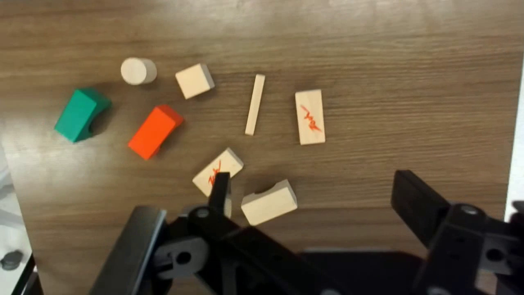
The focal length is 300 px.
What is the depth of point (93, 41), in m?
0.34
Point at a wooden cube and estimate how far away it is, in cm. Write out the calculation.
Pixel: (195, 80)
Edges: (179, 87), (210, 73)
Apparent span = √((210 - 179)² + (87 - 73)²) = 34 px
True span ≈ 3.6 cm
Distance from the camera = focal length · true span / apparent span = 300 · 3.6 / 34 = 31.8 cm
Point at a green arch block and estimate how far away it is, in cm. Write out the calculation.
Pixel: (79, 114)
Edges: (66, 138), (97, 91)
Apparent span = √((97 - 66)² + (138 - 91)²) = 56 px
True span ≈ 6.2 cm
Distance from the camera = focal length · true span / apparent span = 300 · 6.2 / 56 = 33.2 cm
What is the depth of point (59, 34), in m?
0.34
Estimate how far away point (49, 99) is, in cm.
35.5
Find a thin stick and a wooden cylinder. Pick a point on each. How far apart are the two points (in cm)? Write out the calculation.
Thin stick: at (255, 105), depth ≈ 34.0 cm
Wooden cylinder: at (138, 71), depth ≈ 31.3 cm
Difference in the image plane ≈ 12.5 cm
Depth difference = 34.0 - 31.3 = 2.7 cm
Distance = √(difference in the image plane² + depth difference²) = √(12.5² + 2.7²) = 12.8 cm
